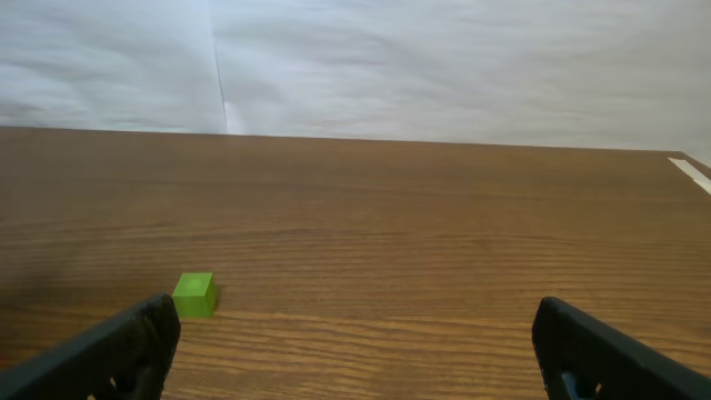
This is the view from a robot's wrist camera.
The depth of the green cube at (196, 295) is 30 cm.
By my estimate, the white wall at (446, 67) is 57 cm from the camera.
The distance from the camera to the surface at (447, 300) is 33 cm.
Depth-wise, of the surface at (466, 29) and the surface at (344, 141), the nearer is the surface at (466, 29).
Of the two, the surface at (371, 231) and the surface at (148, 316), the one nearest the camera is the surface at (148, 316).
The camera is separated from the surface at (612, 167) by 57 cm.
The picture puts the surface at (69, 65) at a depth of 58 cm.
